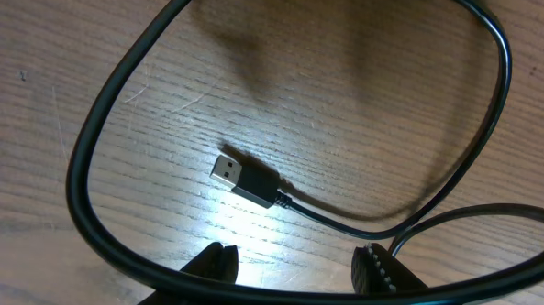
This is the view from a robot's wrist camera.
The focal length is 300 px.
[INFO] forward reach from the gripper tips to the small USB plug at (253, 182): 2 inches
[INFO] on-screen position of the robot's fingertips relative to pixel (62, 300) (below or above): Above
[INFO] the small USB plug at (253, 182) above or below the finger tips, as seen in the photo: Above
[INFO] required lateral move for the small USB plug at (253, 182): Left
